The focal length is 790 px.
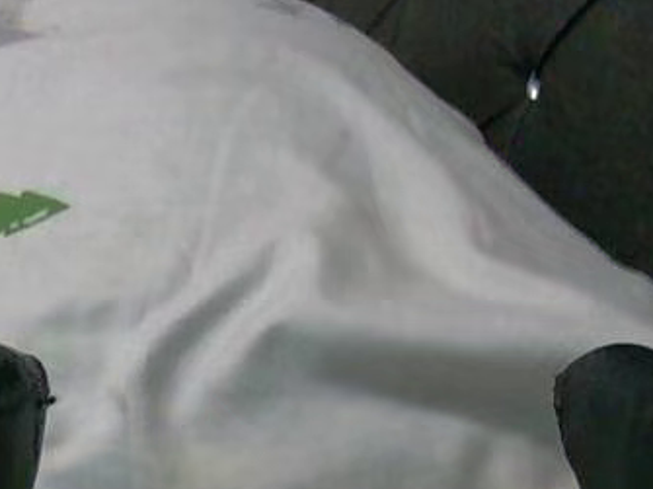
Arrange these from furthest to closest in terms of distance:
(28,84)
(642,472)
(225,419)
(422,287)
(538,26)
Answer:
(538,26) > (28,84) > (422,287) > (225,419) > (642,472)

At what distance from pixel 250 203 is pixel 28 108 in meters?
0.140

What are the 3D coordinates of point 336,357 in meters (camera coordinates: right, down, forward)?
(0.002, 0.031, 0.214)

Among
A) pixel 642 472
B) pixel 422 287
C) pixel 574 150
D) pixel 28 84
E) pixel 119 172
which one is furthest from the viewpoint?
pixel 574 150

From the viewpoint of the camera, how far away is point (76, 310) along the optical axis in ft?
0.733

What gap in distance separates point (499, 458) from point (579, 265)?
0.094 meters

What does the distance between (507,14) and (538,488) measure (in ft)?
1.315

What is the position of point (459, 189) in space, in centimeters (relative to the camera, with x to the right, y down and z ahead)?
(4.6, -1.9, 29.4)

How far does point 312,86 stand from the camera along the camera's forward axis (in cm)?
34.8

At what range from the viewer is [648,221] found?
1.237ft

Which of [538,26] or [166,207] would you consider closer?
[166,207]

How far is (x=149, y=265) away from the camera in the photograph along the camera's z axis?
23.7 centimetres

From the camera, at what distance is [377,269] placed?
0.237m

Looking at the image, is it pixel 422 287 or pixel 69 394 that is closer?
pixel 69 394

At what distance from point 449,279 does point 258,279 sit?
5.6 centimetres

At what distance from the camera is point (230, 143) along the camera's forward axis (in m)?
0.295

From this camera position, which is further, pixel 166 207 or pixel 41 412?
pixel 166 207

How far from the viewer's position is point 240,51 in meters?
0.376

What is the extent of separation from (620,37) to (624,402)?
0.376 metres

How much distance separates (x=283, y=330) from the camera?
0.710 ft

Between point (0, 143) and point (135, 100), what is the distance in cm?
5.8

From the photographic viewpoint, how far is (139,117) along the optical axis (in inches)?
12.42

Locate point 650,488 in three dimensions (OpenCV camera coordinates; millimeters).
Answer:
(34, 26, 86)
